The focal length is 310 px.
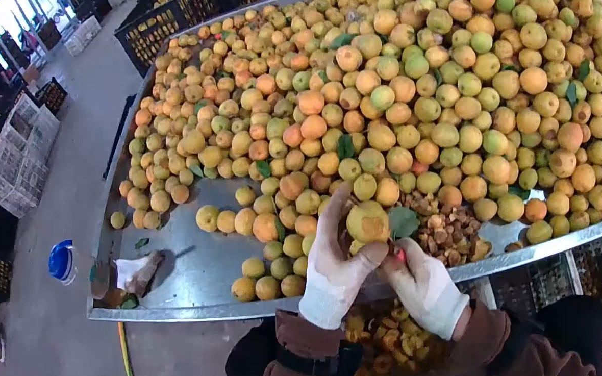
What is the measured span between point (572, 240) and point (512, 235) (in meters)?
0.111

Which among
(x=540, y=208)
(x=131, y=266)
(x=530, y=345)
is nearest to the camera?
(x=530, y=345)

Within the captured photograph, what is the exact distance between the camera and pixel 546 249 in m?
0.371

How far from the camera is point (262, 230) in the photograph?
553mm

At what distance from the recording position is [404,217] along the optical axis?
1.603 feet

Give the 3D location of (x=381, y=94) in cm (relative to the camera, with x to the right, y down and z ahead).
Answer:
(13.4, -16.3, 51.2)

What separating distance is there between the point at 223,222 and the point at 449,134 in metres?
0.442

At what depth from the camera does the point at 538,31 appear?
1.223ft

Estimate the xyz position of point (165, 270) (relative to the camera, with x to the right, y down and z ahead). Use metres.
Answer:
(-0.310, 0.175, 0.635)

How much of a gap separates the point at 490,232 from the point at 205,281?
0.545 m

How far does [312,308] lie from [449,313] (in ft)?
0.501

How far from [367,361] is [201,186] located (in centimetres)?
57.0

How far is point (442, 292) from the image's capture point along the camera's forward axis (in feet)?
0.989

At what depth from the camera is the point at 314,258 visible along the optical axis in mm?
342

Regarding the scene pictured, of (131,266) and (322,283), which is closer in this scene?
(322,283)

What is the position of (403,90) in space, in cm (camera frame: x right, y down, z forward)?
(17.4, -17.4, 51.0)

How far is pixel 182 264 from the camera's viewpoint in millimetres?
629

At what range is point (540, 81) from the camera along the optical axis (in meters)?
0.401

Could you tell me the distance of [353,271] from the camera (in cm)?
32.4

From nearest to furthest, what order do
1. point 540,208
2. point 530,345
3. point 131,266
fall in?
point 530,345, point 540,208, point 131,266

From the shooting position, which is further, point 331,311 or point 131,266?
point 131,266

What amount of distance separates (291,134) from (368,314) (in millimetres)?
519
